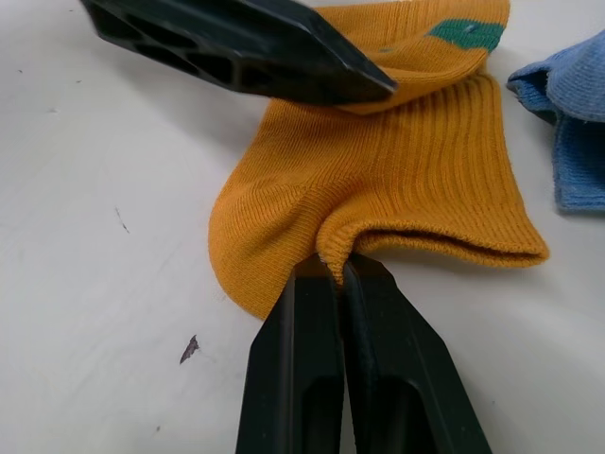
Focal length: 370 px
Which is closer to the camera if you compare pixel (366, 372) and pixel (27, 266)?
pixel (366, 372)
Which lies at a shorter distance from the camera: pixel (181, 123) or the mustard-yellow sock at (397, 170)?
mustard-yellow sock at (397, 170)
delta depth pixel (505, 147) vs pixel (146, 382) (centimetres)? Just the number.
2.4
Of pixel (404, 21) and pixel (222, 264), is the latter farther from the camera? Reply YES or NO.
NO
